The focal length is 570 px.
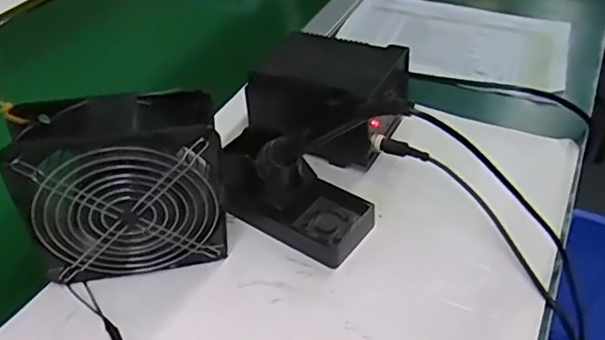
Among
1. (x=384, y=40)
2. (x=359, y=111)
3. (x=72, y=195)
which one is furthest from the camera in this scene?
(x=384, y=40)

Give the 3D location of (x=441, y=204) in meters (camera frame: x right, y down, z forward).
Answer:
(0.134, 0.033, 0.546)

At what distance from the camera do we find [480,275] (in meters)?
0.488

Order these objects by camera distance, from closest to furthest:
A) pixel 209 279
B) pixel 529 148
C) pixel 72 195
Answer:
pixel 72 195, pixel 209 279, pixel 529 148

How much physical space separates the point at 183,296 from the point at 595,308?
59.2cm

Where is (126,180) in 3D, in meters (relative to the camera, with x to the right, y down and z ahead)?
(-0.128, 0.008, 0.411)

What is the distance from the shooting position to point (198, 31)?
1.000m

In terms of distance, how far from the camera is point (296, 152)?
0.491 m

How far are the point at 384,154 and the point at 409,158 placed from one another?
0.026 metres

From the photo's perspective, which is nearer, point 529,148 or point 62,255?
point 62,255

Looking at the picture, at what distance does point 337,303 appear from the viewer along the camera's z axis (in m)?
0.466

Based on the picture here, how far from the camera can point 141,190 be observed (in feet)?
1.377

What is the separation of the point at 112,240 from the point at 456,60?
54.7cm

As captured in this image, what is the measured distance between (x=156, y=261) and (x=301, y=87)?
21.6 centimetres

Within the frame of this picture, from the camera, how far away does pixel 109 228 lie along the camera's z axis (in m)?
0.436

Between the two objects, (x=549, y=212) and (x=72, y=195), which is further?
(x=549, y=212)

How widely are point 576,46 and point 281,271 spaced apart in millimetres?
527

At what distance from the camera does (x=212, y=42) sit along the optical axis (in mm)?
998

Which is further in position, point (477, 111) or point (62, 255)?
point (477, 111)

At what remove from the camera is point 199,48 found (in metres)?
1.010

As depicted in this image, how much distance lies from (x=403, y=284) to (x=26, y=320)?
310 mm

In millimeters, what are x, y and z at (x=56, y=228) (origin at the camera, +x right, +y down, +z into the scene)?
(-185, 44, 423)

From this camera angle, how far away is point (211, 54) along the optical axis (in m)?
1.008
